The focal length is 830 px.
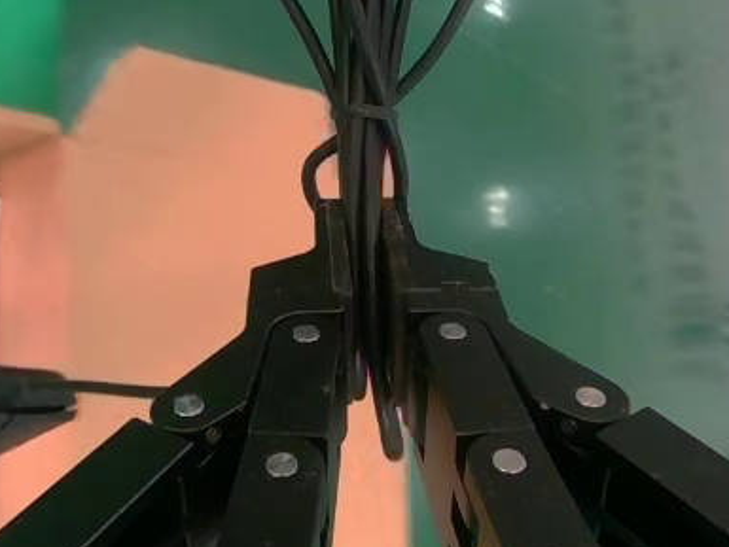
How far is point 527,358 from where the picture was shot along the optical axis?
11.2cm

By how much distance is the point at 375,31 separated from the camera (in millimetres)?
139

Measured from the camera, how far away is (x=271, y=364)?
11.0cm

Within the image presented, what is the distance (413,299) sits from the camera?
0.409 ft

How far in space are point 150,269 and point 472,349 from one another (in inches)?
10.58

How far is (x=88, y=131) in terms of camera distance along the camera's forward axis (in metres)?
0.34

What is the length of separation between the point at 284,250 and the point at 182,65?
4.05 inches

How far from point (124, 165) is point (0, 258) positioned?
6.9 cm

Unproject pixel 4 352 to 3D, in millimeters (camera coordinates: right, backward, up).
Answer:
(-154, -345, -34)

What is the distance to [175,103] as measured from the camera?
0.37 meters

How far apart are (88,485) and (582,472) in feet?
0.19

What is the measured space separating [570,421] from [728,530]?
0.02 m

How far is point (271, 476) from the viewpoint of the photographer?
89 mm

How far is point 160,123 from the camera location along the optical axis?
365 mm

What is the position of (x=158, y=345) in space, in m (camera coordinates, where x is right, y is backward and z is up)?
(-0.090, -0.357, -0.031)

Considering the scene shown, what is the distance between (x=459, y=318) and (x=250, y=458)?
0.133 ft

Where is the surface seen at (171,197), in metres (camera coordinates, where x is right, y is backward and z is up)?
(-0.088, -0.367, 0.034)

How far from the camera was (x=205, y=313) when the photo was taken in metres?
0.38
